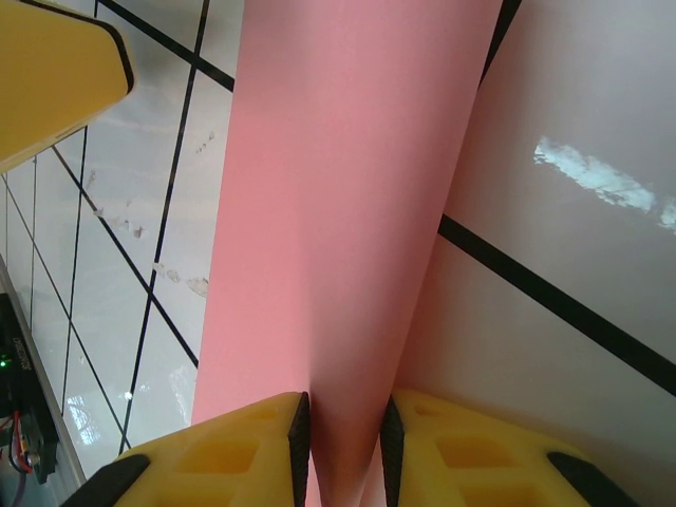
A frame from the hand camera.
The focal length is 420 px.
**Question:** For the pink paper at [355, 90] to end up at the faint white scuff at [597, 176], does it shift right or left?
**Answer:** Right

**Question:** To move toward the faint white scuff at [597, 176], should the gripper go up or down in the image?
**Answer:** Up

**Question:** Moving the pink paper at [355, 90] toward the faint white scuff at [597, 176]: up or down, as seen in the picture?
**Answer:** Down

